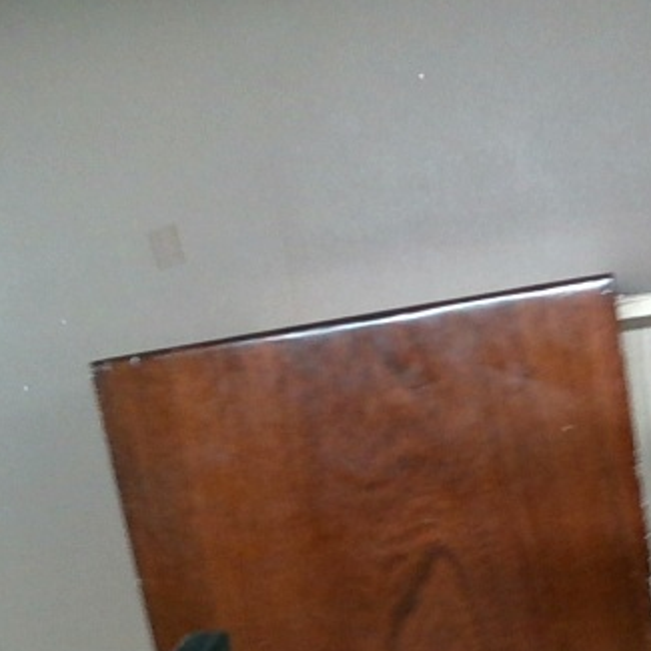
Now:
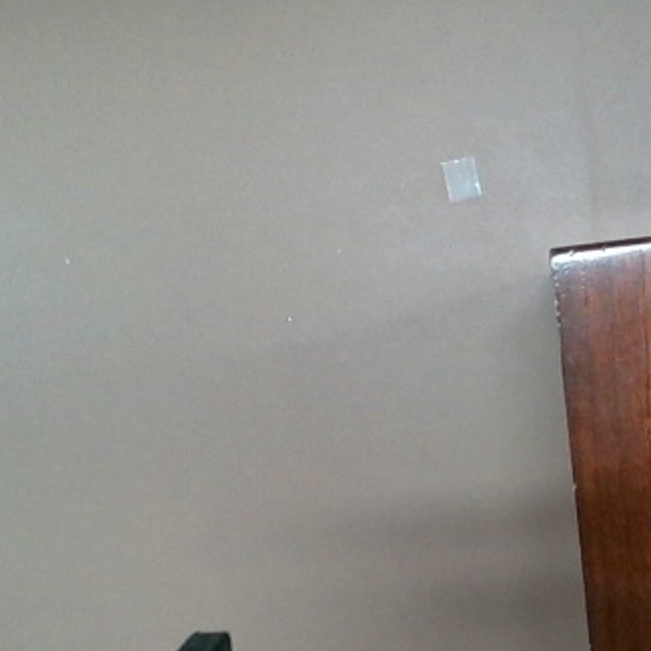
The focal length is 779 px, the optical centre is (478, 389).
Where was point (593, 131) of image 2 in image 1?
[285, 194]
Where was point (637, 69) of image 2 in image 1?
[320, 130]
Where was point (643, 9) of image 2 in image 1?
[320, 71]
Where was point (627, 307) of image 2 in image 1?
[161, 415]
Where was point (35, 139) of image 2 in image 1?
out of view
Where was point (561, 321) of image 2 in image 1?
[107, 430]
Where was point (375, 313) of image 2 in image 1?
hidden
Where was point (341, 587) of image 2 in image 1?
[102, 636]
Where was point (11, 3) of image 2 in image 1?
out of view
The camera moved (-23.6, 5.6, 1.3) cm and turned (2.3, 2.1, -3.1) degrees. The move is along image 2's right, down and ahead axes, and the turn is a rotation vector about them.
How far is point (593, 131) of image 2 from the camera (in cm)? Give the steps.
Match in image 1: (285, 194)
Lens distortion: small
With the camera's turn undone = (285, 194) rotated by (-2.3, -2.1, 3.1) degrees = (266, 214)
Shift in x = 266 - 593 = -327 px
Pixels from centre = 266 - 478 = -212 px
Depth = (focal length · move right - pixels from centre · move ahead) / shift = (779 · (-23.6) - (-212) · 1.3) / (-327) = (-18384.4 - (-275.6)) / (-327) = -18108.8 / (-327) = 55.4 cm
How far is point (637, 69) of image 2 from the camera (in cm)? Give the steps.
Match in image 1: (320, 130)
Lens distortion: small
With the camera's turn undone = (320, 130) rotated by (-2.3, -2.1, 3.1) degrees = (306, 154)
Shift in x = 306 - 637 = -331 px
Pixels from centre = 306 - 478 = -172 px
Depth = (focal length · move right - pixels from centre · move ahead) / shift = (779 · (-23.6) - (-172) · 1.3) / (-331) = (-18384.4 - (-223.6)) / (-331) = -18160.8 / (-331) = 54.9 cm
